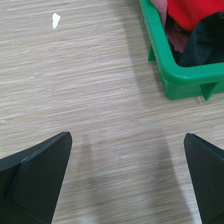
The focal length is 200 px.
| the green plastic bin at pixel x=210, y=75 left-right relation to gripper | right |
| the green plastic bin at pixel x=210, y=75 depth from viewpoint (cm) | 15.3 |
